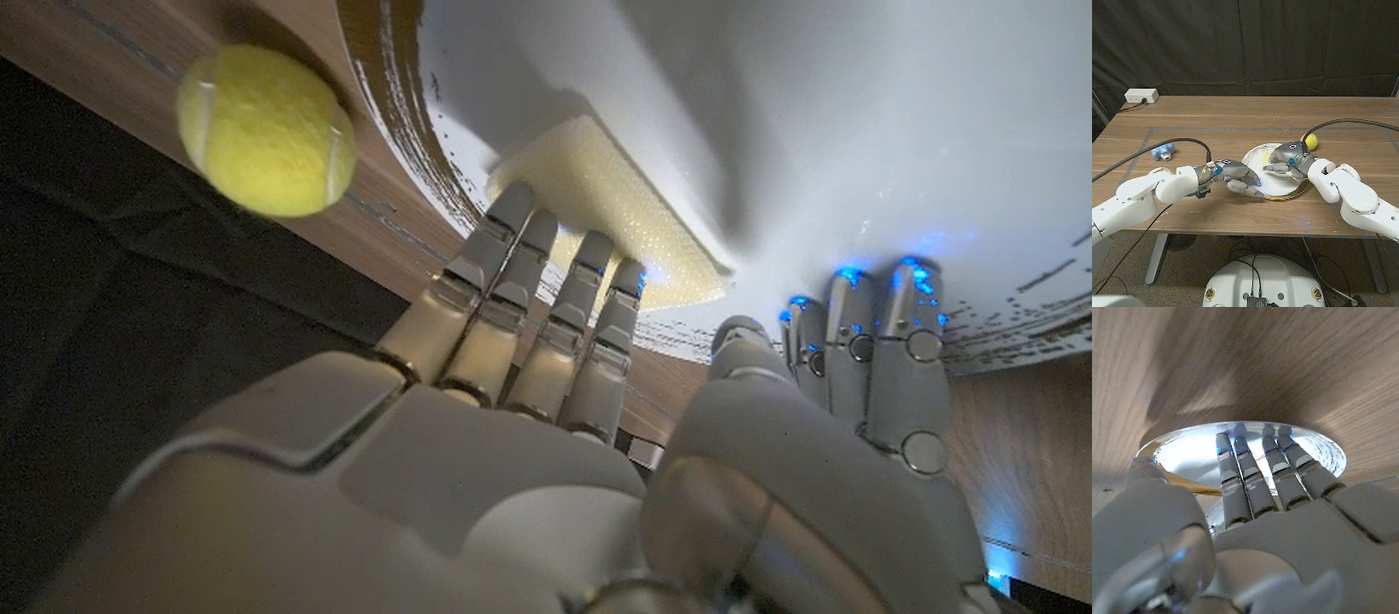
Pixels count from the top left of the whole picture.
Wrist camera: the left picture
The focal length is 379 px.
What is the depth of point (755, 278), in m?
0.15
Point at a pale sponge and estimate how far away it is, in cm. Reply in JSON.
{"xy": [640, 194], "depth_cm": 12.9}
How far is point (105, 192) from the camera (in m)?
0.39
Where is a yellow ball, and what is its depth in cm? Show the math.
Position in the image: (267, 126)
Opposite edges: (221, 192), (312, 70)
Apparent span = √((312 - 221)² + (192 - 70)²) = 152 px
Physical span ≈ 6.0 cm
Depth = focal length × physical span / apparent span = 379 × 6.0 / 152 = 15.0 cm
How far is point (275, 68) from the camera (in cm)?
15.0
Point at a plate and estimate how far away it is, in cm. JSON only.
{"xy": [820, 118], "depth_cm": 9.7}
